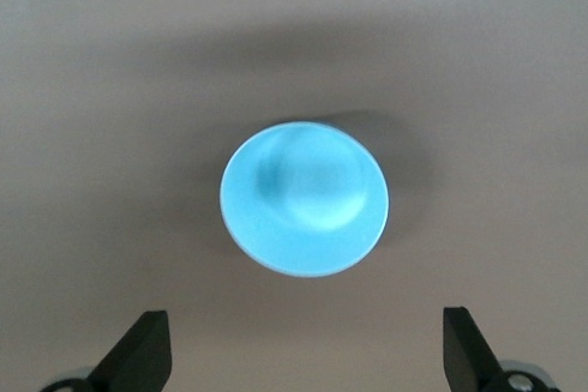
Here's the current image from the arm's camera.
**how far do the fingers have to go forward to get to the light blue bowl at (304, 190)
A: 96 cm B: 200 cm C: 46 cm D: 22 cm**
D

**need to line the fingers up with the light blue bowl, which way, left or right?
A: left B: right**
A

